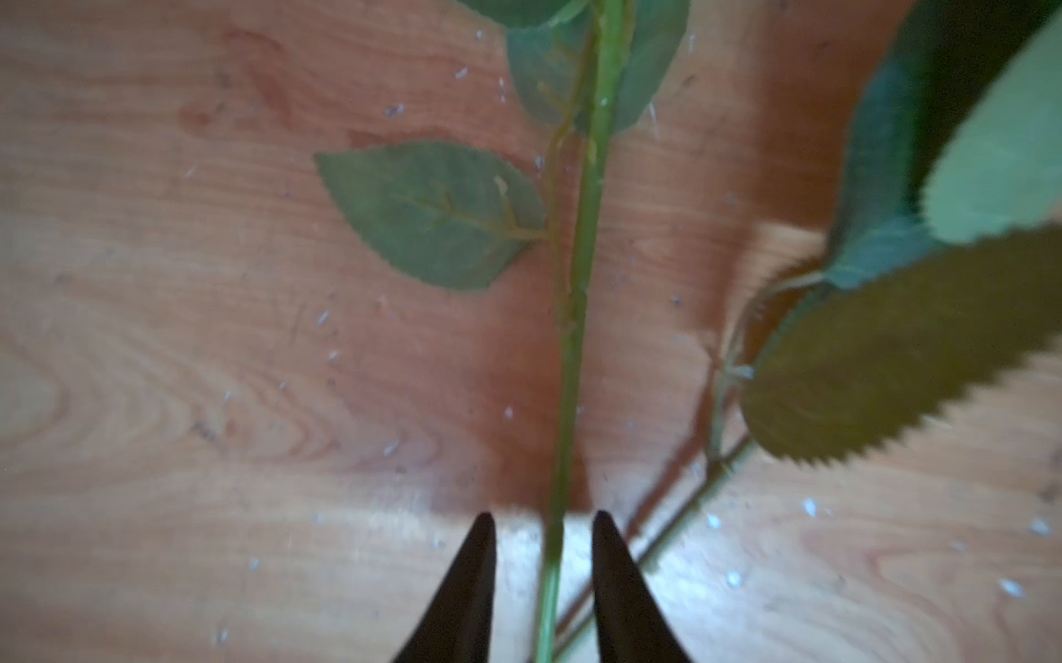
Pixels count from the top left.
Prompt: If I put my fingers on the left side of the leaf at 440,205, from the camera's view, are they between the leaf at 440,205 and the thin olive-green stem at 614,35?
Response: no

Prompt: For an observer opposite the camera and looking at it, does the thin olive-green stem at 614,35 appear to the left of the leaf at 440,205?
Response: yes

